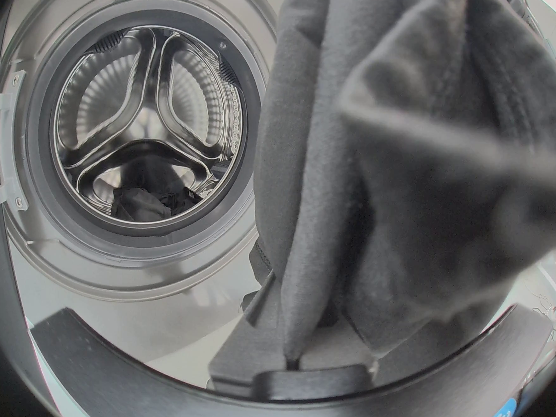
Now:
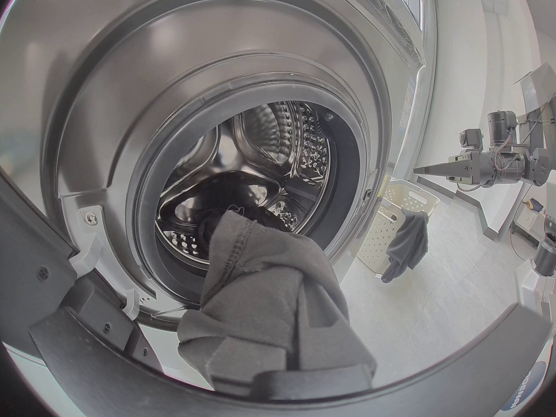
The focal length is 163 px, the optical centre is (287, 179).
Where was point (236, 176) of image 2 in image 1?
[160, 150]
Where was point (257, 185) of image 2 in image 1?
[185, 166]
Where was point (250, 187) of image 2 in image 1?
[178, 168]
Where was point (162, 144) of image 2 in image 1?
moved
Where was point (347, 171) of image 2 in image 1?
[255, 115]
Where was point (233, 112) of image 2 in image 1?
[130, 12]
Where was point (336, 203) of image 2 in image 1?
[248, 156]
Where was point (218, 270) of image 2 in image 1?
on the gripper
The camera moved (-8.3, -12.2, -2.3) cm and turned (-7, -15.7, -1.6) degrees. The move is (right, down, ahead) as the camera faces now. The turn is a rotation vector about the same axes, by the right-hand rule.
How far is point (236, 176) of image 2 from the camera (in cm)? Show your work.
In image 1: (160, 150)
Lens distortion: too large to triangulate
Depth by eye ≈ 44.2 cm
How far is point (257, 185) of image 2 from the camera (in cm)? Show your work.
In image 1: (185, 166)
Lens distortion: too large to triangulate
Depth by eye ≈ 50.5 cm
